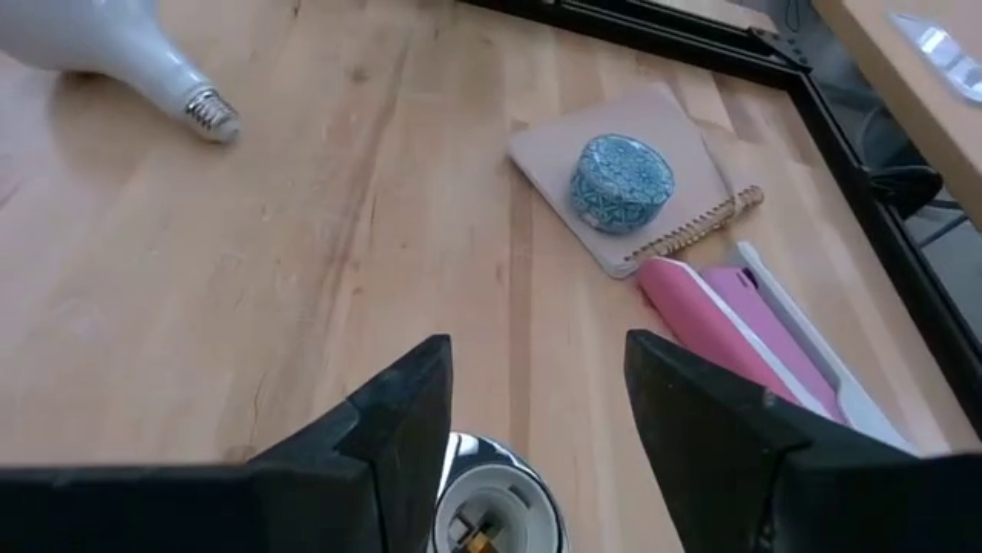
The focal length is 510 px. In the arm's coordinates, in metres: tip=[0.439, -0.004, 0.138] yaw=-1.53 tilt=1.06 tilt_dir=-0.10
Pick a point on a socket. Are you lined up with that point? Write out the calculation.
Socket: pixel (490, 515)
Going straight down, the gripper lands at: (436, 519)
Error right in the picture ≈ 0.023 m
Error up in the picture ≈ 0.004 m
Picture right, in the arm's axes = (cos(yaw), sin(yaw)) = (cos(-1.53), sin(-1.53)) = (0.041, -0.999)
Picture up, in the arm's axes = (-sin(yaw), cos(yaw)) = (0.999, 0.041)
Move = error right × picture right + error up × picture up = 0.023 × (0.041, -0.999) + 0.004 × (0.999, 0.041) = (0.005, -0.023) m
New position = tip + move = (0.439, -0.004) + (0.005, -0.023) = (0.444, -0.027) m
Distance to move = √(0.005² + (-0.023)²) = 0.024 m
Lined up (within 0.02 m)? 0.024 ≥ 0.02, so no
